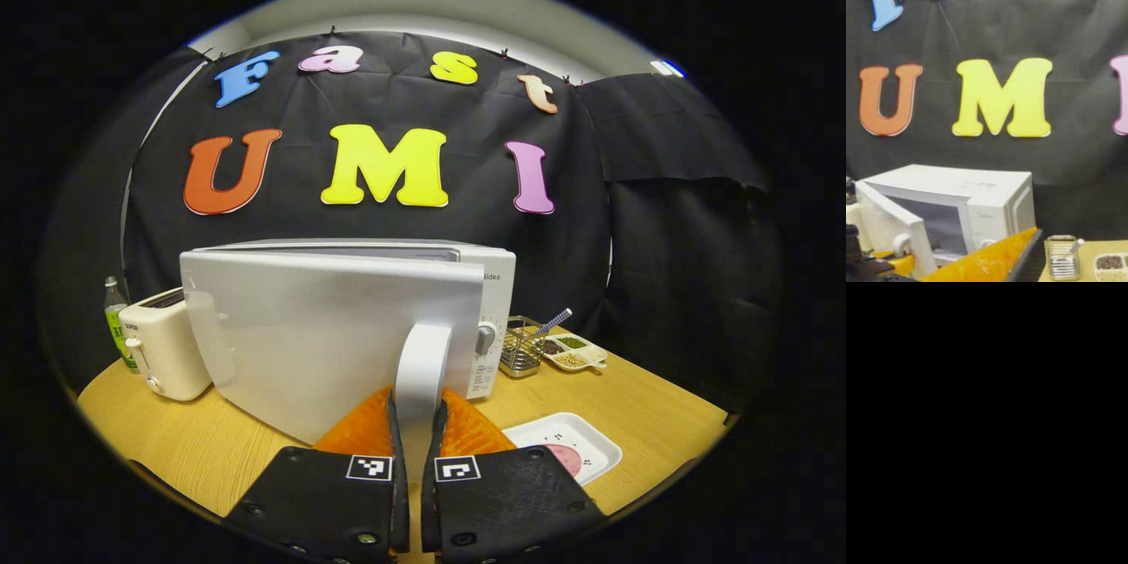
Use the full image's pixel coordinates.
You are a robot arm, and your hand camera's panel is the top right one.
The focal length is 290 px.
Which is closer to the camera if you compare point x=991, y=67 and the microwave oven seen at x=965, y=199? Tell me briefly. The microwave oven seen at x=965, y=199, I think.
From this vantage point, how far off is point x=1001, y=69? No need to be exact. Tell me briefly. 949 millimetres or so.
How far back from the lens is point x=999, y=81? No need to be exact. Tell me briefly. Depth: 952 millimetres.
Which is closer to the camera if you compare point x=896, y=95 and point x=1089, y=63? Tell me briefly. Point x=1089, y=63 is closer.
